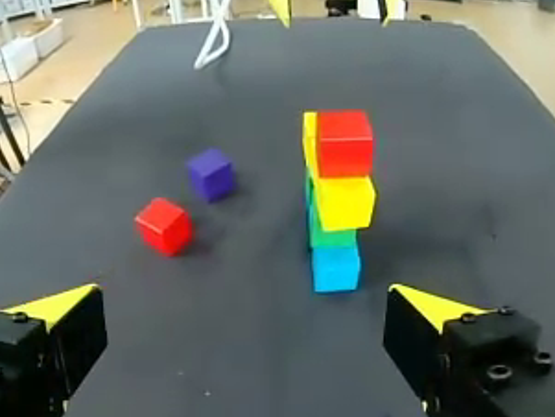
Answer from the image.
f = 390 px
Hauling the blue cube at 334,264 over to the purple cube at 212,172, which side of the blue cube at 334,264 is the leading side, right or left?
left
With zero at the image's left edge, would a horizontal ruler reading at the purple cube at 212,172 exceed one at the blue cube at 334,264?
no
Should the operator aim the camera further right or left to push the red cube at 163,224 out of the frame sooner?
right
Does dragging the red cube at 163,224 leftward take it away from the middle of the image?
yes
